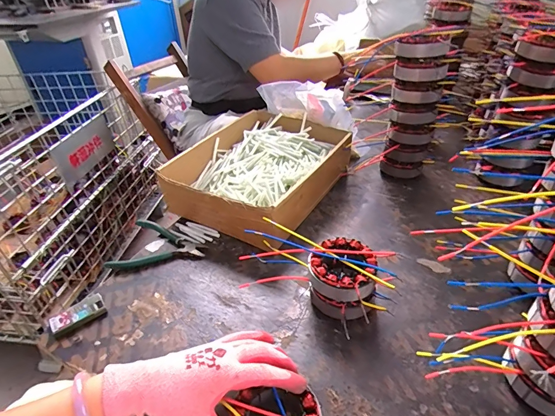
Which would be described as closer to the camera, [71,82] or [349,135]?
[349,135]

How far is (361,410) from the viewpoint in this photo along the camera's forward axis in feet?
1.239

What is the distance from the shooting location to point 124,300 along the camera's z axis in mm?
505

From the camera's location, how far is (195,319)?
476mm

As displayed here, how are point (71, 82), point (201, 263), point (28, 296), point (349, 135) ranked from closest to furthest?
1. point (201, 263)
2. point (349, 135)
3. point (28, 296)
4. point (71, 82)

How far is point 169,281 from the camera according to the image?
1.750ft

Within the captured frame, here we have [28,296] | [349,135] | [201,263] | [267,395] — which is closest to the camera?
[267,395]

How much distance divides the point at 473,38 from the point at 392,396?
868mm

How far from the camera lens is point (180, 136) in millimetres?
1150

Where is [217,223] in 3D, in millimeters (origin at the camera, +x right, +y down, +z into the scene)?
(-103, 26, 616)

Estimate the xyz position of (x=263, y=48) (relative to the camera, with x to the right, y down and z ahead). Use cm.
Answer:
(-3.6, -41.2, 92.1)

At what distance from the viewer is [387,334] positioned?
0.449 m

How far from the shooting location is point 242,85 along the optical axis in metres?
1.006

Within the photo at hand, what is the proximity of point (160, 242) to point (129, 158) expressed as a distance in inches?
31.35

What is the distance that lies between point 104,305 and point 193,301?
0.122 metres

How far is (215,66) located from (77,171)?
490 millimetres

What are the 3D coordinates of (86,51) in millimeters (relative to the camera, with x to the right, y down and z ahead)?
(-858, -705, 1611)

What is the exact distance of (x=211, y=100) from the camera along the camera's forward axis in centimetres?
104.4

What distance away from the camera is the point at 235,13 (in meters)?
0.913

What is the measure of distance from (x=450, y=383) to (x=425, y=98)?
1.524 ft

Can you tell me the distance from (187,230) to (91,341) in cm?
22.3

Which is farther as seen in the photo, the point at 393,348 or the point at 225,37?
the point at 225,37
